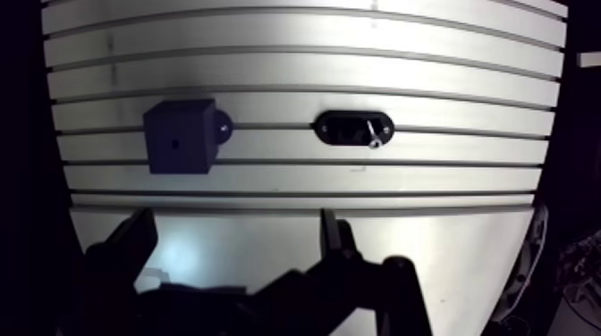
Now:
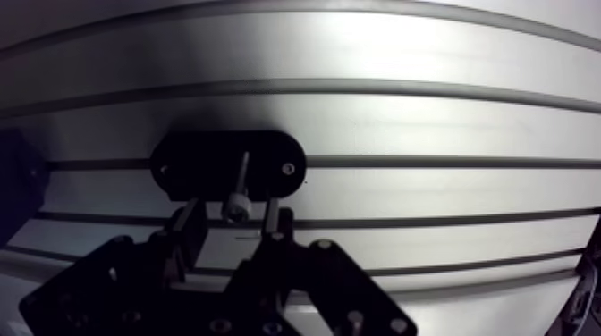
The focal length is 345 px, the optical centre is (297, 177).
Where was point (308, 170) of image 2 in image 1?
[394, 132]
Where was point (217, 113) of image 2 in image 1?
[353, 101]
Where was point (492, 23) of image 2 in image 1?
[476, 65]
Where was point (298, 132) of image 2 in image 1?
[389, 113]
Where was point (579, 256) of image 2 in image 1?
[533, 195]
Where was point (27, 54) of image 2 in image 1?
[233, 54]
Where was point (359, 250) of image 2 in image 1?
[411, 179]
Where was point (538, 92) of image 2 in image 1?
[498, 98]
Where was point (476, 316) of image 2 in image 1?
[474, 228]
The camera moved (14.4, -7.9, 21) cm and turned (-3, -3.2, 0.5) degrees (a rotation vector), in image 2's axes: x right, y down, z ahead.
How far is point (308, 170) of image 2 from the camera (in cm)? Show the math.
Same point in image 1: (394, 132)
Lens distortion: small
Without the rotation = (394, 132) rotated by (3, 3.2, -0.5) degrees = (416, 112)
Parallax in x = 416 - 308 = 108 px
Pixels from centre = 416 - 297 = 119 px
Depth = (focal length * move right - pixels from centre * move ahead) / parallax = (345 * 14.4 - 119 * 21) / 108 = (4968 - 2499) / 108 = 2469 / 108 = 22.9 cm
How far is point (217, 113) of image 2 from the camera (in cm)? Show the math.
Same point in image 1: (353, 101)
Lens distortion: small
Without the rotation = (353, 101) rotated by (3, 3.2, -0.5) degrees = (373, 80)
Parallax in x = 373 - 217 = 156 px
Pixels from centre = 373 - 297 = 76 px
Depth = (focal length * move right - pixels from centre * move ahead) / parallax = (345 * 14.4 - 76 * 21) / 156 = (4968 - 1596) / 156 = 3372 / 156 = 21.6 cm
